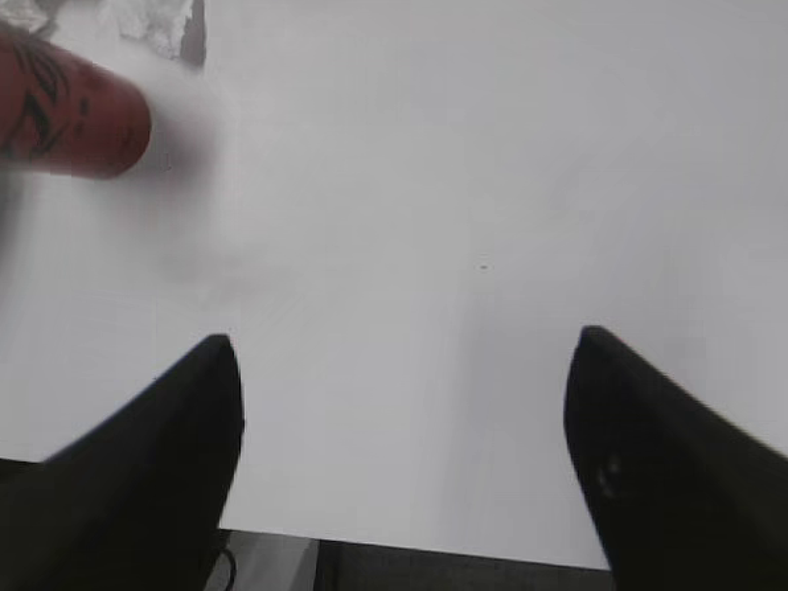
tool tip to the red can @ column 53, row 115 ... 19.8 cm
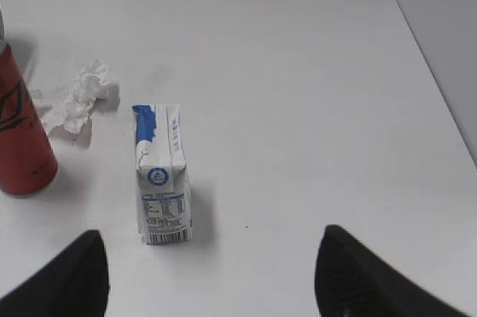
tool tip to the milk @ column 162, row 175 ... 16.8 cm
